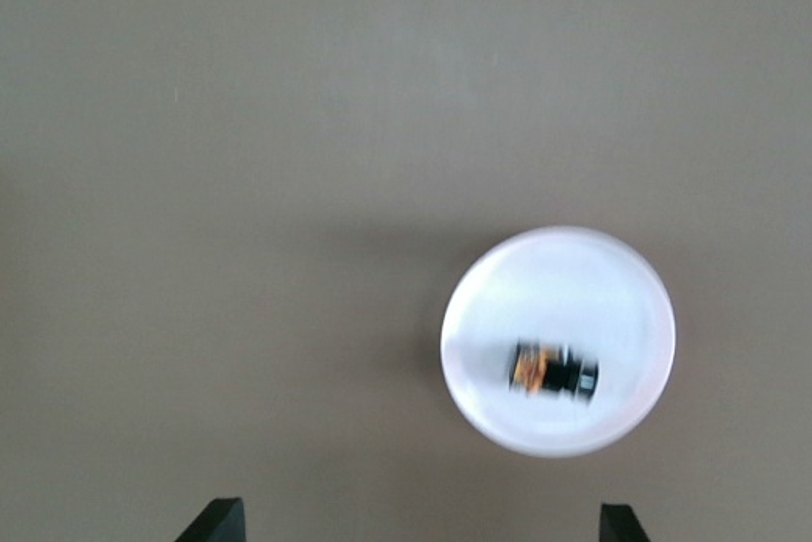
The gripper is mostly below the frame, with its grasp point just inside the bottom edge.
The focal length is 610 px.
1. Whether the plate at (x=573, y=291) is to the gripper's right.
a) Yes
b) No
a
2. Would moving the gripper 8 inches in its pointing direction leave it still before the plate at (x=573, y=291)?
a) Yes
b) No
a
